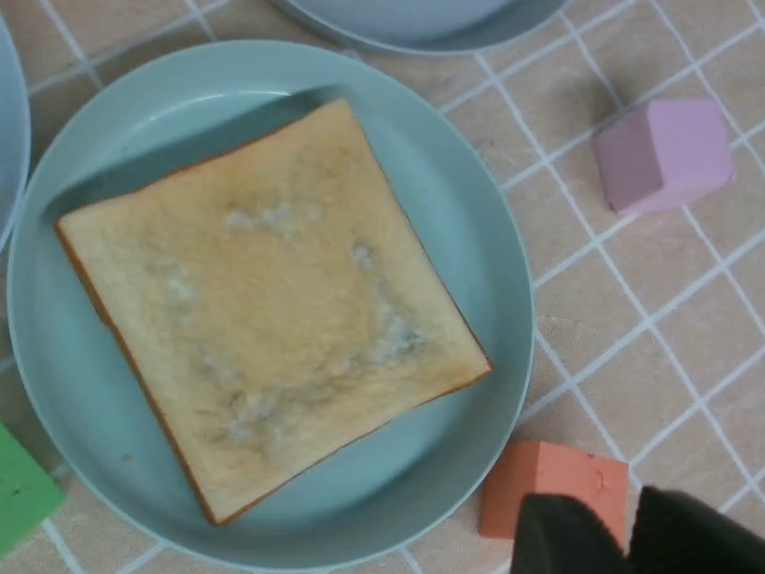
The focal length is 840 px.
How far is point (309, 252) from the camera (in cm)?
29.7
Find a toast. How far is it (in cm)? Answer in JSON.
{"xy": [271, 297], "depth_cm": 29.0}
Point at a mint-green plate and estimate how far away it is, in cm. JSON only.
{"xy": [221, 91], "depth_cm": 31.2}
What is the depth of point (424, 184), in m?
0.330
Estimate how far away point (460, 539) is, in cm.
31.0
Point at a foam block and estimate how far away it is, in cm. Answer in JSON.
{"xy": [664, 160], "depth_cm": 32.5}
